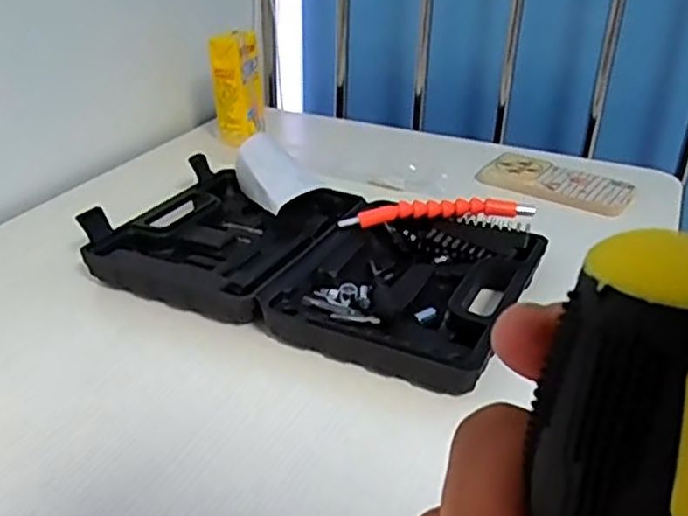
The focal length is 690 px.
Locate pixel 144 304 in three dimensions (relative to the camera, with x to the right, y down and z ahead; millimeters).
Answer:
(-160, 37, 557)

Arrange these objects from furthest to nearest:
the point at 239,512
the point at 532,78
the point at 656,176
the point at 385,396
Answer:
the point at 532,78 → the point at 656,176 → the point at 385,396 → the point at 239,512

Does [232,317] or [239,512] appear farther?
[232,317]

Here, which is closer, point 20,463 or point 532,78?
point 20,463

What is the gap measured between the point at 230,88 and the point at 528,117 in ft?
1.416

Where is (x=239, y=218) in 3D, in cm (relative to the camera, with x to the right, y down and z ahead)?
(-10.1, -3.8, 67.3)

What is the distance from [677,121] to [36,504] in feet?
3.086

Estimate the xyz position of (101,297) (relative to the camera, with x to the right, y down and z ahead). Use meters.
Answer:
(-0.199, 0.033, 0.571)

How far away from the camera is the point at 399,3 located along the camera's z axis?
3.448ft

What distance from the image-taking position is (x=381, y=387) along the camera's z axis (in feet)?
1.561

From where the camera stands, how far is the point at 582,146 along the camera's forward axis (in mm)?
991

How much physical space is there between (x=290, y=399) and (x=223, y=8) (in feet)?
2.473

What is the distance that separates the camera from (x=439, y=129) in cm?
104.8

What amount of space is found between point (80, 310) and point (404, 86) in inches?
26.56

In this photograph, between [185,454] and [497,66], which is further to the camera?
[497,66]

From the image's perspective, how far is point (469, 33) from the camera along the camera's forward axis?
0.974 metres

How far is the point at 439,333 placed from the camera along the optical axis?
499 millimetres

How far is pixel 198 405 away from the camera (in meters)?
0.449

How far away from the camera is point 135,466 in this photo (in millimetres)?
403

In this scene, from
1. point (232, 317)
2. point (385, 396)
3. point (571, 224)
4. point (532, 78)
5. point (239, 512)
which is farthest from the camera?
point (532, 78)

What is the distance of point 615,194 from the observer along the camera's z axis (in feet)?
2.447

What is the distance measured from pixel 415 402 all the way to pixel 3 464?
0.255 metres

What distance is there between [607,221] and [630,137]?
1.188 ft
